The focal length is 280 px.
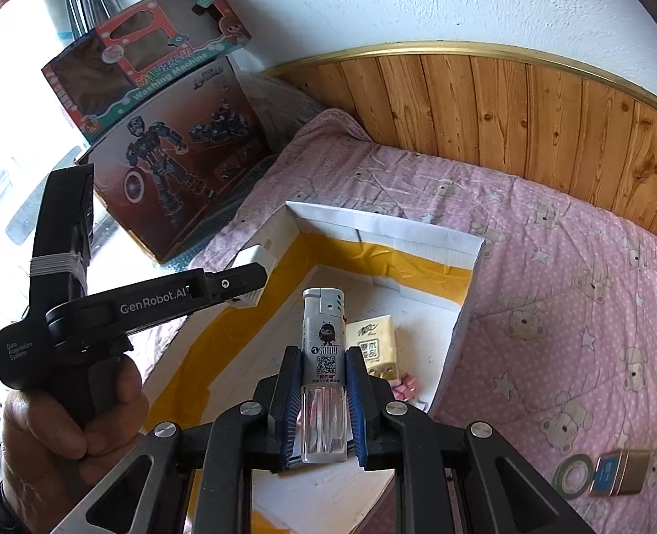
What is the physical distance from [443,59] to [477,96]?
0.271 ft

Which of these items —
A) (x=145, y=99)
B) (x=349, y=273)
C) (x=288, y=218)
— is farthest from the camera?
(x=145, y=99)

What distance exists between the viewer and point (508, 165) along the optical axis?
1.328ft

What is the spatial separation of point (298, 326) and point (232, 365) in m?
0.10

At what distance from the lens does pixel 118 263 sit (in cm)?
71.9

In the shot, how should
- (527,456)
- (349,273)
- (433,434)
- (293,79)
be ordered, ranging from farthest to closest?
(293,79), (349,273), (527,456), (433,434)

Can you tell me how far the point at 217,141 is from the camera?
61.4 cm

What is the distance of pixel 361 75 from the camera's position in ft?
1.53

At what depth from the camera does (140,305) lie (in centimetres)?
9.9

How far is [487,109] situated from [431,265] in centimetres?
32.2

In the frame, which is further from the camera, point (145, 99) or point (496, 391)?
point (145, 99)

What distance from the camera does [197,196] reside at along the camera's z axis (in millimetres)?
618

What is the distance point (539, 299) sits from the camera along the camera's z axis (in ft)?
0.86

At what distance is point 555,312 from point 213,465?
0.35 metres

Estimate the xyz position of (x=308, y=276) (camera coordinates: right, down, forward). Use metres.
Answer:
(-0.027, 0.013, 0.386)

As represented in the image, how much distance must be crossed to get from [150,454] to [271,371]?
0.28 meters

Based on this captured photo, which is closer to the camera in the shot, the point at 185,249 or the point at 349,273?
the point at 349,273

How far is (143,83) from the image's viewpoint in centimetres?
41.7

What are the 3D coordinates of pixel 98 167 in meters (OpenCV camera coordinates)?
(-0.452, -0.205, 0.393)

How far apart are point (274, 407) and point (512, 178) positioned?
1.639ft

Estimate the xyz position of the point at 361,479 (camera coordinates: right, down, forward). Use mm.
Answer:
(33, 200, 210)

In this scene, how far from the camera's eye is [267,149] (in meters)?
0.73

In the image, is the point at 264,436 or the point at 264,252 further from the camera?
the point at 264,252
